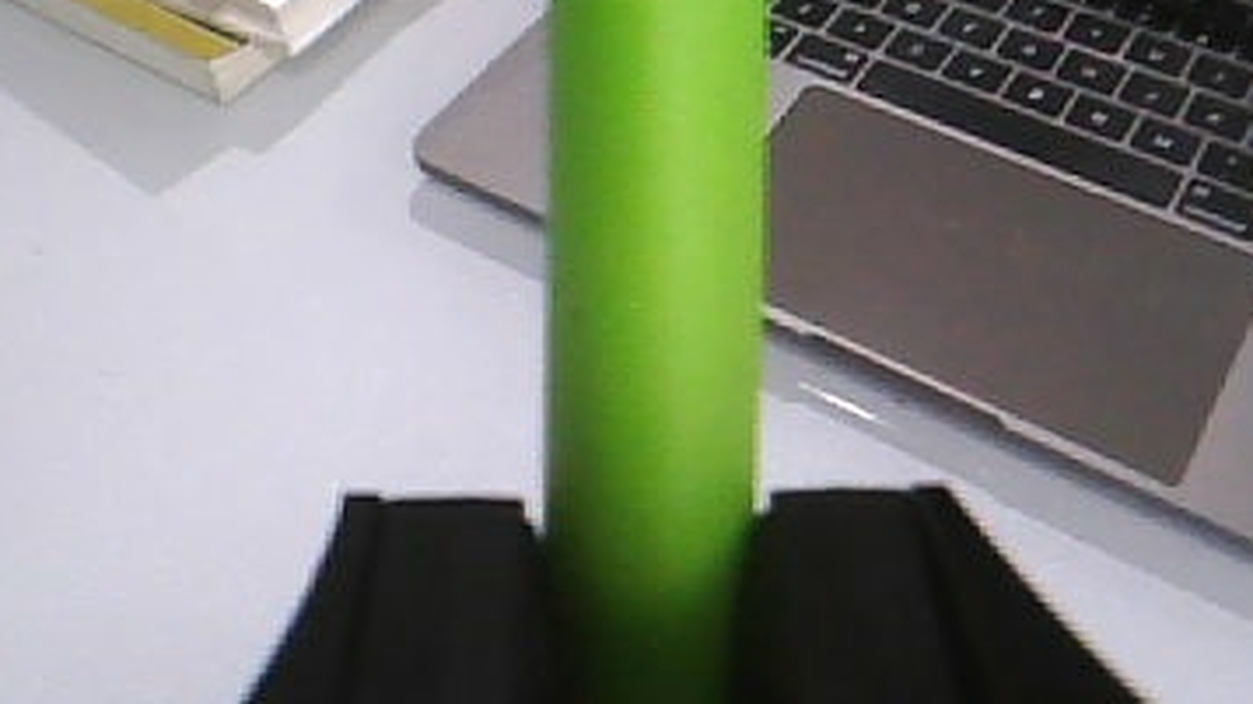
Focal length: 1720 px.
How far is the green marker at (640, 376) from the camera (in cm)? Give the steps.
Real span ~ 1.3 cm
Edge pixels: (547, 376), (757, 377)
Span in the image = sqrt((757 - 547)**2 + (377 - 376)**2) = 210 px
Distance = focal length * real span / span in the image = 1720 * 1.3 / 210 = 10.6 cm
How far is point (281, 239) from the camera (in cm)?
46.8
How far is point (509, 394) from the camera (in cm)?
43.2
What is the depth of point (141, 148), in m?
0.493
